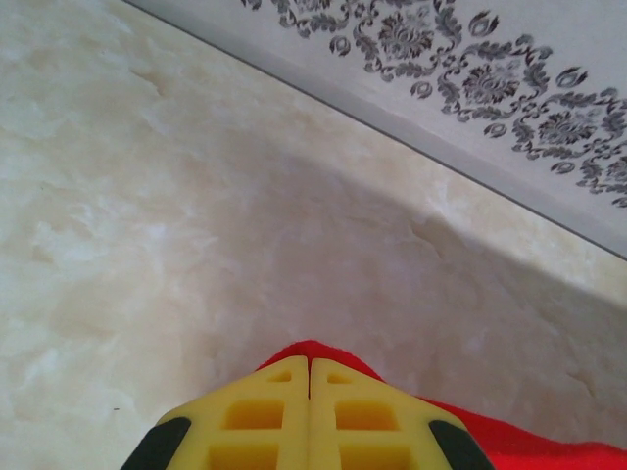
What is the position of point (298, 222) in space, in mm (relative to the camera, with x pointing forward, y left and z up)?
(246, 6, 10)

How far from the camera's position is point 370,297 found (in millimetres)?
248

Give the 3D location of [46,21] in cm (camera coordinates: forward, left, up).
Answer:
(23.0, 15.7, 13.1)

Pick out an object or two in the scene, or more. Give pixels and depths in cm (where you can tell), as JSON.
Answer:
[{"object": "inside-out t-shirt", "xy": [312, 348]}, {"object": "pale marbled table", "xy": [147, 196], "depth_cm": 22.2}, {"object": "patterned wall", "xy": [490, 78], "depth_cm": 22.4}]

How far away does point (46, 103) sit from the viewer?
21.8 centimetres

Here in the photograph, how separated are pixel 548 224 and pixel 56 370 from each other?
35.0cm

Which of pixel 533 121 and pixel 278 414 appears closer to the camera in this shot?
pixel 278 414

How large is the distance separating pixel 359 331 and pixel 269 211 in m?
0.093

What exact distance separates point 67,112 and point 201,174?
8.3cm

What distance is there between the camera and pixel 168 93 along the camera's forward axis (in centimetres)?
24.1

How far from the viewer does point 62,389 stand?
18.6cm

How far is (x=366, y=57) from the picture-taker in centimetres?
23.8

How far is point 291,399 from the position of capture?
7.1cm

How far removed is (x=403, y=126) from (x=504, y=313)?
0.153m

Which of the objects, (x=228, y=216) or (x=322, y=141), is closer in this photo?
(x=228, y=216)

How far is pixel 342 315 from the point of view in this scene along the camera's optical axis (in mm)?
239

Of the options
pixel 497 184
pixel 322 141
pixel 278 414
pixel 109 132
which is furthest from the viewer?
pixel 497 184

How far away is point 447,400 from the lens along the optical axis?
0.246 meters
